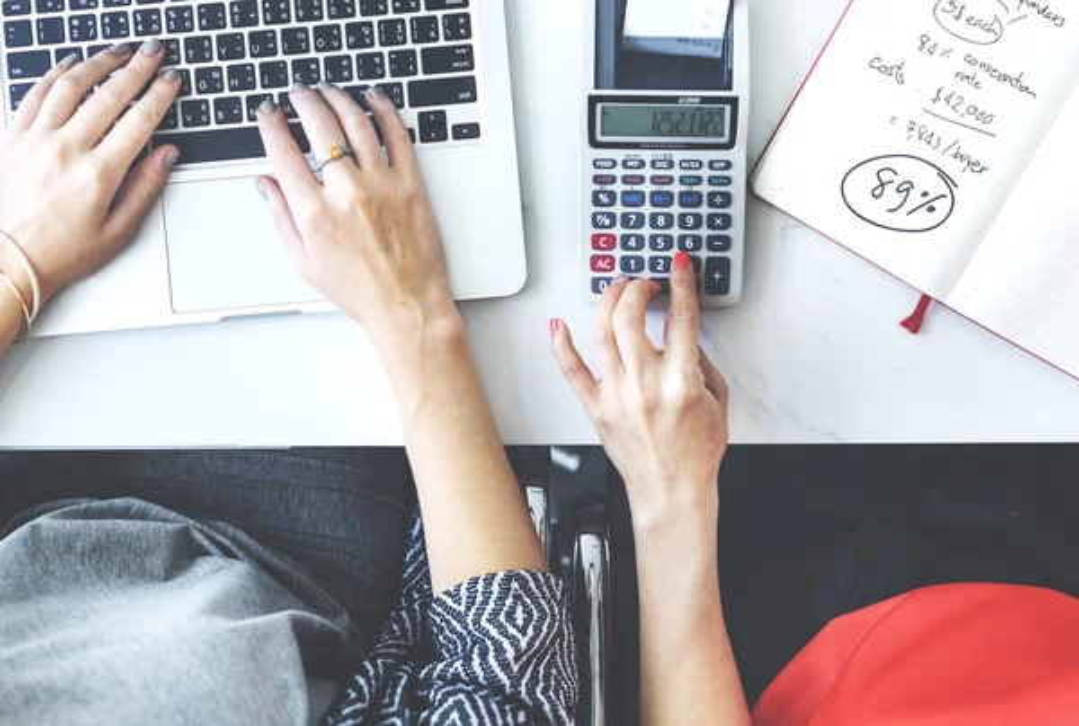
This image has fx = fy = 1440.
Operator: So how far is the laptop key seen at column 443, row 92 from the calculator keypad seen at column 662, row 220?
Options: 14.6 centimetres | 7.8 centimetres
Robot: 14.6 centimetres
Operator: Calculate the distance from the surface at column 36, row 148 to the laptop trackpad seen at column 227, row 250.
Options: 3.7 centimetres | 12.5 centimetres | 6.8 centimetres | 22.9 centimetres
Robot: 12.5 centimetres
Operator: If I'm looking through this camera, how far away is the surface at column 36, row 148?
Options: 43.4 centimetres | 22.6 centimetres | 83.2 centimetres | 159.4 centimetres
Robot: 83.2 centimetres
Operator: depth from camera for the laptop trackpad seen at column 227, row 250
Options: 123.5 centimetres | 83.3 centimetres
Robot: 83.3 centimetres
Operator: I'm wondering how far the surface at column 815, row 408 is from the surface at column 335, row 383.
Options: 28.1 centimetres | 47.0 centimetres
Robot: 28.1 centimetres
Operator: For this image, is the calculator keypad seen at column 662, row 220 less than 200 centimetres away from the camera?
Options: No | Yes
Robot: Yes
